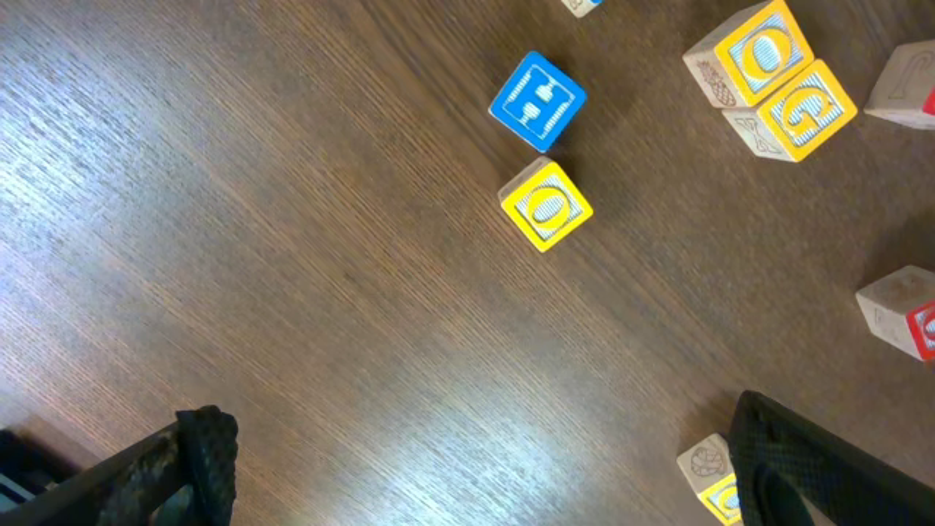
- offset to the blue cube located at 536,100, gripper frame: right: 2.8 cm, up: 4.7 cm and forward: 13.5 cm
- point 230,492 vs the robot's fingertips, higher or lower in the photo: lower
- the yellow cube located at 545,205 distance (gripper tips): 13.3 cm
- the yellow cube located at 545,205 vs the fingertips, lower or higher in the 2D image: higher
